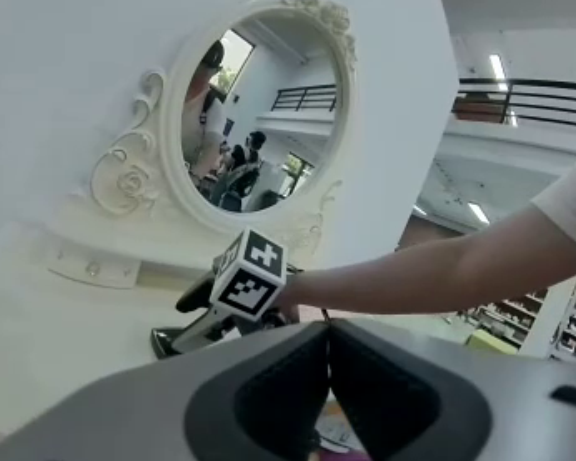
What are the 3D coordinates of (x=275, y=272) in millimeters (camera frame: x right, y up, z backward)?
(-15, -49, -299)

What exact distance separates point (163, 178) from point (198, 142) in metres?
0.121

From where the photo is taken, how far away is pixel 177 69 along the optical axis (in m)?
0.448

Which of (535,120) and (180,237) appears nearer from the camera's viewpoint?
(180,237)

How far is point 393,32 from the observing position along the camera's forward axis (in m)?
0.681

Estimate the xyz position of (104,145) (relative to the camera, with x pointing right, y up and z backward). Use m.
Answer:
(-0.383, 0.160, -0.451)

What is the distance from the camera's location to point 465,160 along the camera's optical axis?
2.624 meters

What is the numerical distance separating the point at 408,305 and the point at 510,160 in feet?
9.629

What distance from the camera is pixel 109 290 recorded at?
1.454 ft

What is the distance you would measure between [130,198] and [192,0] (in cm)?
45.3

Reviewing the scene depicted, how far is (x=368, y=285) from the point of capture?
0.326m

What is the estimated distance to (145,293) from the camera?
497mm

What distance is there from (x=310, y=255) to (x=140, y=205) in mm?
537

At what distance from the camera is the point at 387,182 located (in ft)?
3.126

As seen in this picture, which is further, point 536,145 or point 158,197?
point 536,145

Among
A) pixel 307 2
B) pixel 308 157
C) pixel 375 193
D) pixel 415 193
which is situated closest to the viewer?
pixel 307 2

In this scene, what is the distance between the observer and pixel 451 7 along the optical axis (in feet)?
8.438

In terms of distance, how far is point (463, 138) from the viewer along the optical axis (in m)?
2.481

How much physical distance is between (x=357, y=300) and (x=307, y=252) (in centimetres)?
51.2

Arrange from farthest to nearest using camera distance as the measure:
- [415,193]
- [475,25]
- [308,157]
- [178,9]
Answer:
[475,25] > [415,193] > [308,157] > [178,9]

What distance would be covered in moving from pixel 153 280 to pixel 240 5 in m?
0.658

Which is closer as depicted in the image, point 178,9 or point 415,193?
point 178,9

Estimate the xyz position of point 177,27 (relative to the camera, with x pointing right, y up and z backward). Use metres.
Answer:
(-0.255, 0.422, -0.424)
